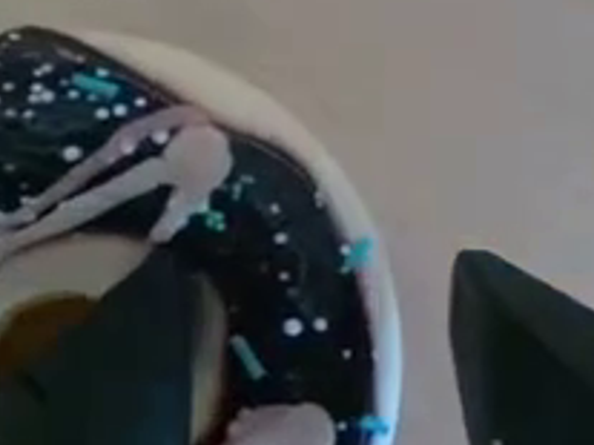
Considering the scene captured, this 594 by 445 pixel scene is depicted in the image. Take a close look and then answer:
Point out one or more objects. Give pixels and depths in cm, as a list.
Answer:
- chocolate donut (276, 357): 10.1 cm

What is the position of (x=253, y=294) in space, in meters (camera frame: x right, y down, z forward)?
(-0.005, 0.007, 0.100)

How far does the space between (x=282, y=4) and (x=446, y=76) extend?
26mm

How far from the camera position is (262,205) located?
0.100 m

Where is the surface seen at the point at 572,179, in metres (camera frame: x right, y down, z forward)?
(0.040, -0.007, 0.139)

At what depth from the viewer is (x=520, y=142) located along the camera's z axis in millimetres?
138

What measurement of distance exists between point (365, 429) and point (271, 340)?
0.65 inches

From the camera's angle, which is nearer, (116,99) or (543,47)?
(116,99)

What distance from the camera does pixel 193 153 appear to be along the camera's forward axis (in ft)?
0.320

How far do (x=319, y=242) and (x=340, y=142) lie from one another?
35 millimetres

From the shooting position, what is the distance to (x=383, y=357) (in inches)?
4.19

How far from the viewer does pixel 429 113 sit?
0.446ft

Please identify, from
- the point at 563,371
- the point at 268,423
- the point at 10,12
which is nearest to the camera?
the point at 563,371

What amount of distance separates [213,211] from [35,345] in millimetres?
23

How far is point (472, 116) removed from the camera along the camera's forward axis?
0.137 metres

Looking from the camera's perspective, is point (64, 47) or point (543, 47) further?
point (543, 47)

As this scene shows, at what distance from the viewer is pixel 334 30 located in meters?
0.134

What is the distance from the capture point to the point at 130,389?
73mm
